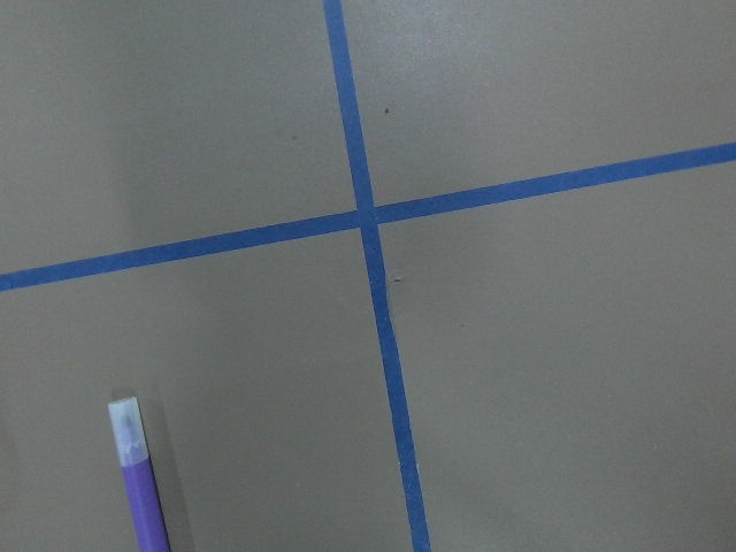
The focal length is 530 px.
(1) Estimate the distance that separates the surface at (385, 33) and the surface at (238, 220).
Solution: The segment joining the surface at (385, 33) and the surface at (238, 220) has a length of 0.134 m.
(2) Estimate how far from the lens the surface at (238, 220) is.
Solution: The surface at (238, 220) appears at a camera distance of 0.305 m.
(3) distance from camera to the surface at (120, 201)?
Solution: In camera coordinates, the surface at (120, 201) has a depth of 0.307 m.
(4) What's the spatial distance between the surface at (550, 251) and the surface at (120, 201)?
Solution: As the crow flies, the surface at (550, 251) to the surface at (120, 201) is 0.248 m.
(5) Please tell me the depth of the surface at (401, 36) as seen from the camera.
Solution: The camera is separated from the surface at (401, 36) by 0.298 m.
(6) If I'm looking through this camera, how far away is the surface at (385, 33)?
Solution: The camera depth at the surface at (385, 33) is 0.299 m.
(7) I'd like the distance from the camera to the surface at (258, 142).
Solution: Relative to the camera, the surface at (258, 142) sits at a depth of 0.303 m.
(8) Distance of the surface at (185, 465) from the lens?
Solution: The surface at (185, 465) appears at a camera distance of 0.310 m.
